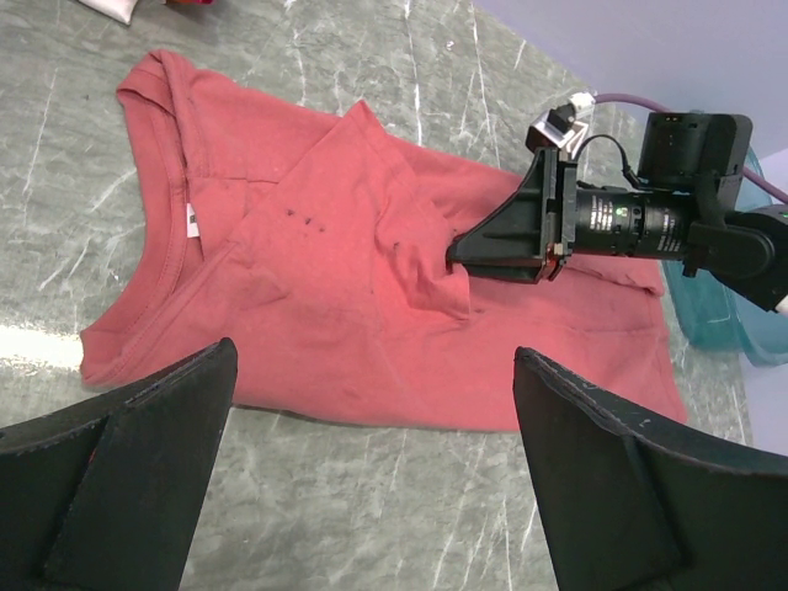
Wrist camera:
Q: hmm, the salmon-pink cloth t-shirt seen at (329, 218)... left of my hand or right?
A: Pretty sure it's left.
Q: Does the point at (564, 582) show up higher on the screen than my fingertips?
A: No.
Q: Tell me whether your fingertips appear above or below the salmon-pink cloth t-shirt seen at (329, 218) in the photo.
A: In the photo, the fingertips are below the salmon-pink cloth t-shirt seen at (329, 218).
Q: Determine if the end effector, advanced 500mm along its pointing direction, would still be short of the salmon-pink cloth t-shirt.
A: No
